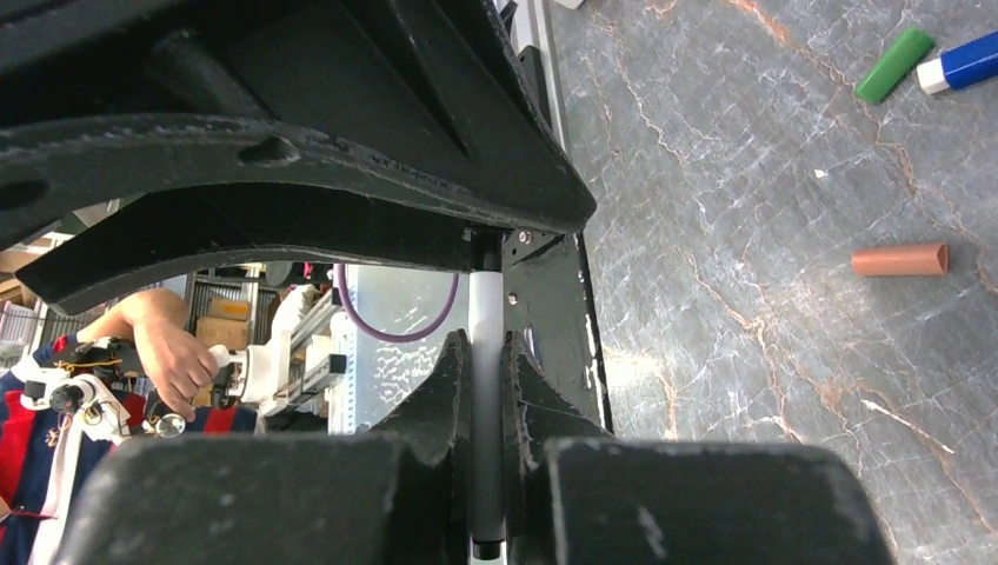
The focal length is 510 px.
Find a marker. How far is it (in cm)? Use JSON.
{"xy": [965, 67], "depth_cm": 19.9}
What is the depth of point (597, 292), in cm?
36.3
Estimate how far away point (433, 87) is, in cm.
10.6
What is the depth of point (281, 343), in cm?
96.7
